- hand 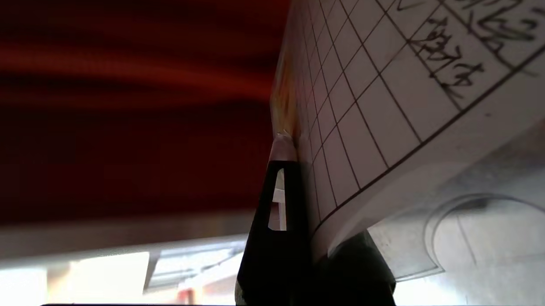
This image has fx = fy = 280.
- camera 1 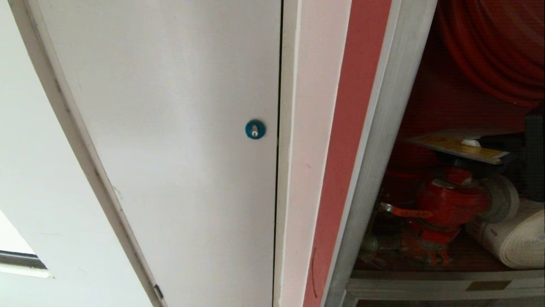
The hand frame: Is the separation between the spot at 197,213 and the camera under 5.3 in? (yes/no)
no
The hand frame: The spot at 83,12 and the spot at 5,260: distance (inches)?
7 in
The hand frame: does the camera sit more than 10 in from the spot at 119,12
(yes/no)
no
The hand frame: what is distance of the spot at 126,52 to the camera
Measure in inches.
8 in
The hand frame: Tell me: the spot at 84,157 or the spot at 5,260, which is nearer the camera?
the spot at 5,260
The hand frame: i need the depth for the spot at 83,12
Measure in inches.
7 in
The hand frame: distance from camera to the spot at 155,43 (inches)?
8 in
